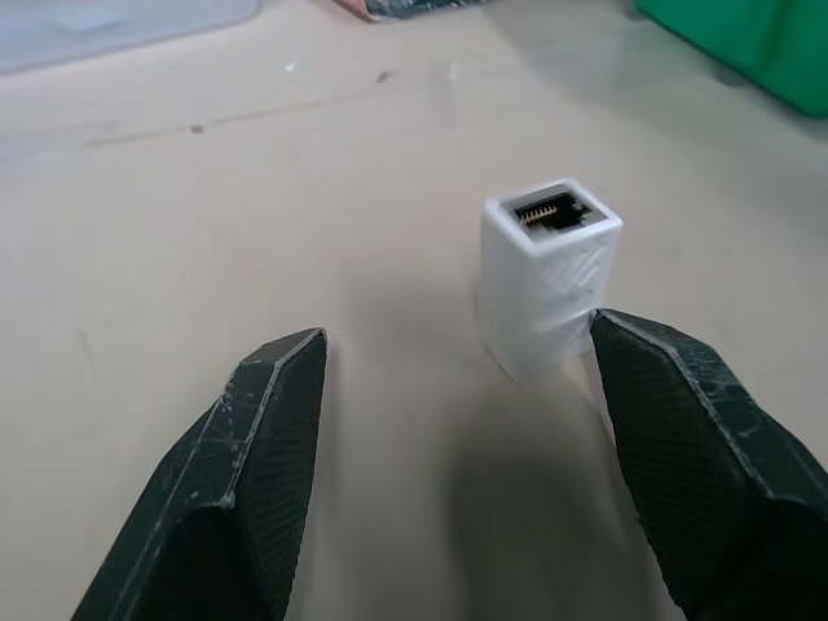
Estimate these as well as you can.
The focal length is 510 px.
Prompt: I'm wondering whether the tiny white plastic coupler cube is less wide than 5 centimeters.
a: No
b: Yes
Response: b: Yes

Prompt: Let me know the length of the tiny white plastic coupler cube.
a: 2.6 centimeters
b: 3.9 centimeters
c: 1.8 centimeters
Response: b: 3.9 centimeters

